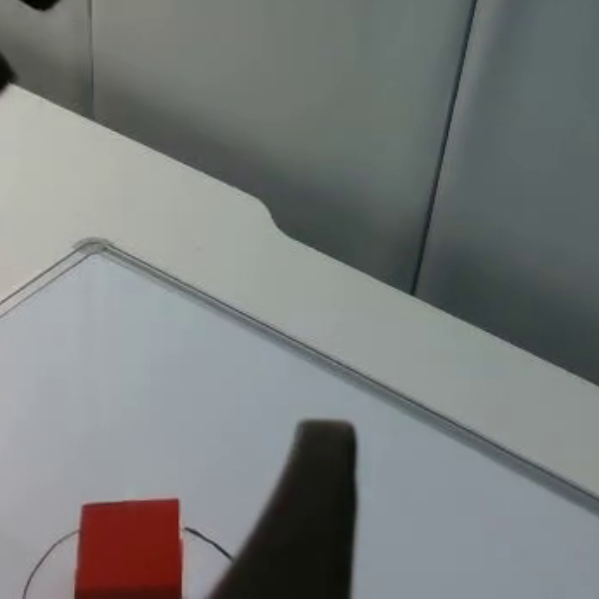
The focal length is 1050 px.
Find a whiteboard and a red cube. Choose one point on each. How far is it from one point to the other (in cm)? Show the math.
Whiteboard: pixel (118, 386), depth ≈ 73.7 cm
Red cube: pixel (130, 539), depth ≈ 52.1 cm
Offset in the image plane ≈ 6.1 cm
Depth offset = 73.7 - 52.1 = 21.6 cm
Total distance = sqrt(offset in the image plane^2 + depth offset^2) = sqrt(6.1^2 + 21.6^2) = 22.4 cm
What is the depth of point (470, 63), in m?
0.81
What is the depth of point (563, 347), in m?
0.89
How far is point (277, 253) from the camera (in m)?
0.89
